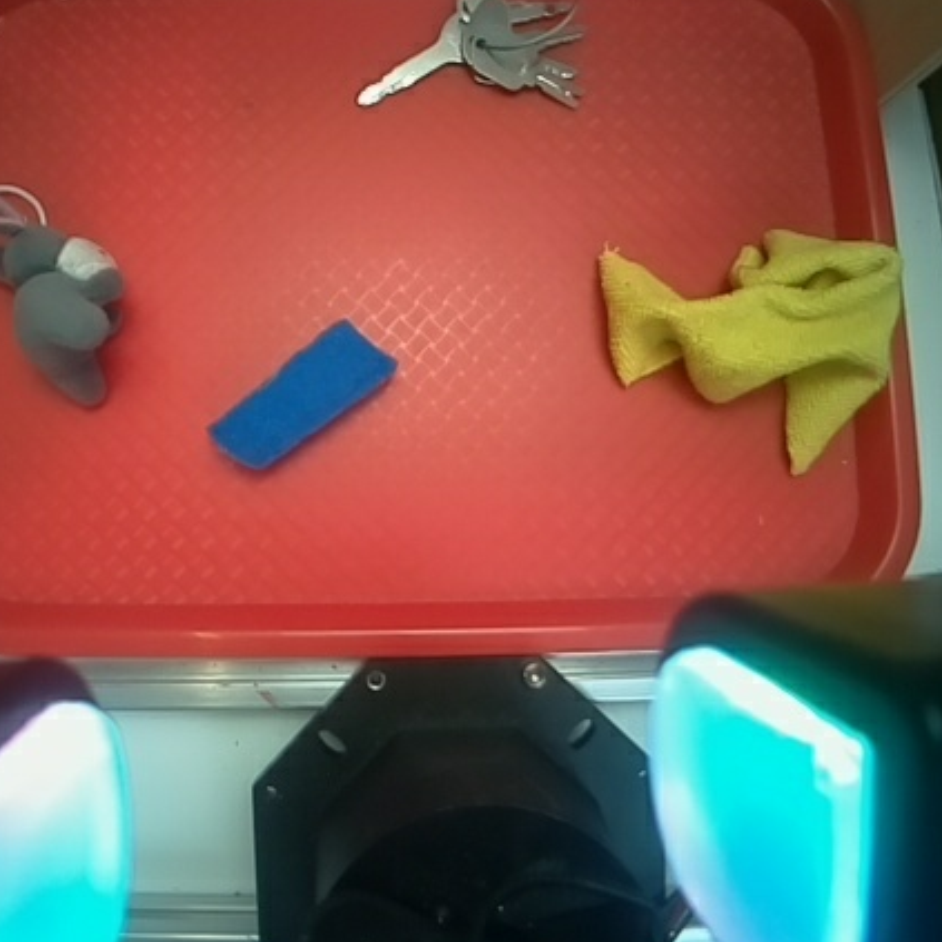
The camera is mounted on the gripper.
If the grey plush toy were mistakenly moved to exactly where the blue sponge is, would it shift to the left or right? right
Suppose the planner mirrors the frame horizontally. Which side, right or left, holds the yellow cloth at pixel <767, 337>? left
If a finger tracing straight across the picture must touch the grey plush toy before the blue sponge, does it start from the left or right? left
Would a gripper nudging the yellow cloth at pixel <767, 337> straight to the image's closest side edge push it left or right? right
